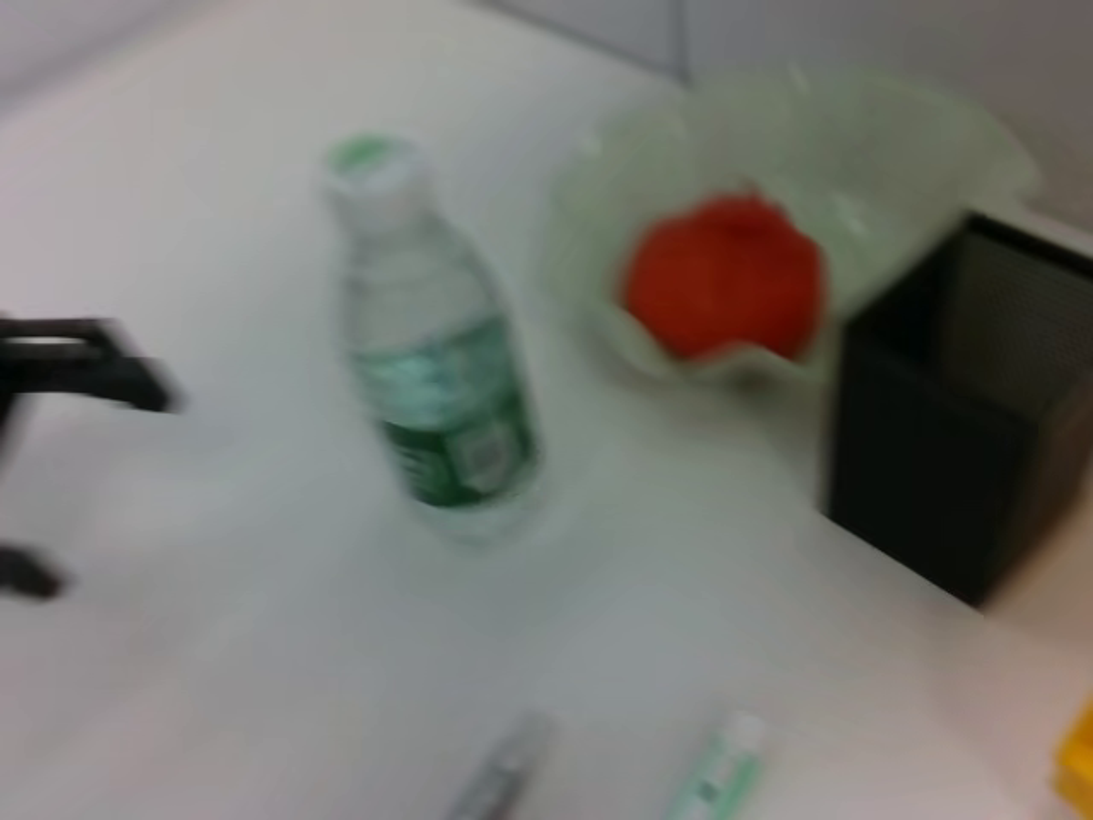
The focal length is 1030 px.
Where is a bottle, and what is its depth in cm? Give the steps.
Position in the image: (436, 366)
Edge pixels: (347, 361), (506, 316)
Apparent span = sqrt((506 - 347)^2 + (361 - 316)^2) = 165 px
Real span: about 5.7 cm
Depth = focal length * real span / apparent span = 1030 * 5.7 / 165 = 35.6 cm
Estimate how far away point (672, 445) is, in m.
0.440
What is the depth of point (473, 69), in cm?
67.4
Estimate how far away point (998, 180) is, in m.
0.445
